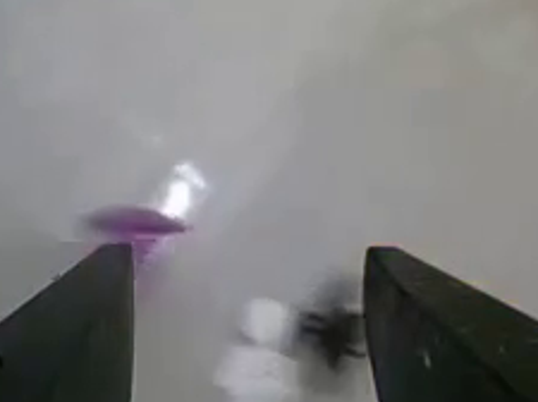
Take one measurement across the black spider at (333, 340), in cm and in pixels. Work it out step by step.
Actual span ≈ 2.1 cm
Opposite edges: (318, 298), (344, 370)
Span in the image = √((344 − 318)² + (370 − 298)²) = 77 px
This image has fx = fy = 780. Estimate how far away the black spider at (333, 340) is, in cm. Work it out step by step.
Depth = focal length × actual span / span in the image = 780 × 2.1 / 77 = 21.3 cm
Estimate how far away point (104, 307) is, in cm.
8.4
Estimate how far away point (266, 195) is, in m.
0.211
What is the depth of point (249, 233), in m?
0.209
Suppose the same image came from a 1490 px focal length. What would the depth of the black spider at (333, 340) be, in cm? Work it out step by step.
Depth = focal length × actual span / span in the image = 1490 × 2.1 / 77 = 40.6 cm
